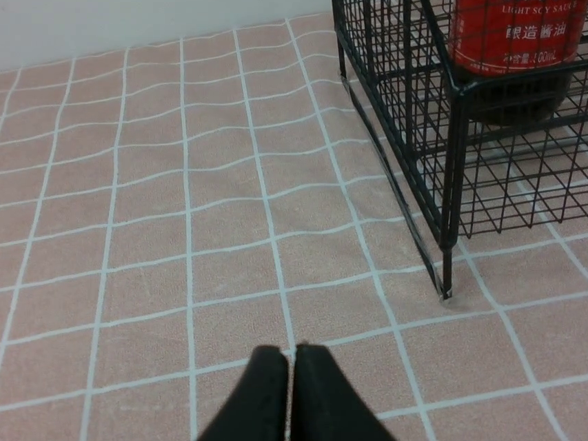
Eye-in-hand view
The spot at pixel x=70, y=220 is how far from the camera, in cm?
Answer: 39.1 centimetres
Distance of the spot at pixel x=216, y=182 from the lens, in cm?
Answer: 40.4 centimetres
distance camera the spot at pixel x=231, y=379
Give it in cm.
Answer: 29.0 centimetres
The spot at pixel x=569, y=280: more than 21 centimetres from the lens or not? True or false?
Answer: true
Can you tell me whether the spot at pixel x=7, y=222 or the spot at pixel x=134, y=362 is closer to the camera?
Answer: the spot at pixel x=134, y=362
